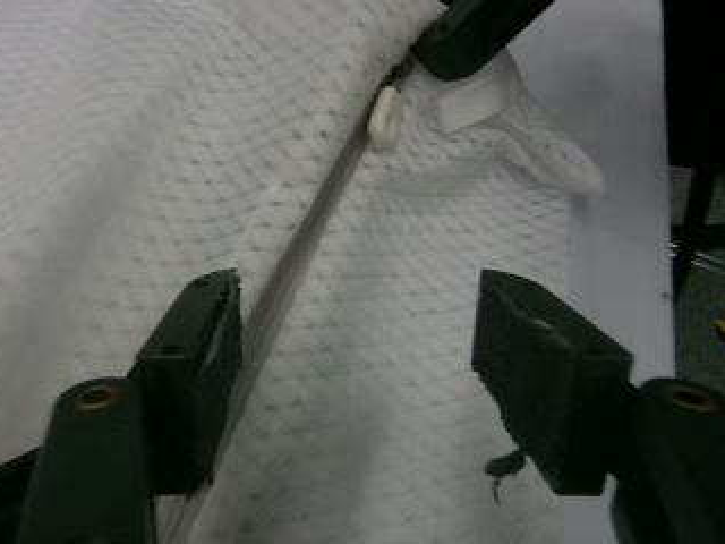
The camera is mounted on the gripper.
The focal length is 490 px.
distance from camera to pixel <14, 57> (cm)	18.3
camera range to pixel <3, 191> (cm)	14.8
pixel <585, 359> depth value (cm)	7.2
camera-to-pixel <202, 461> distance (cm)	7.2
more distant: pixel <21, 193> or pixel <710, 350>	pixel <710, 350>
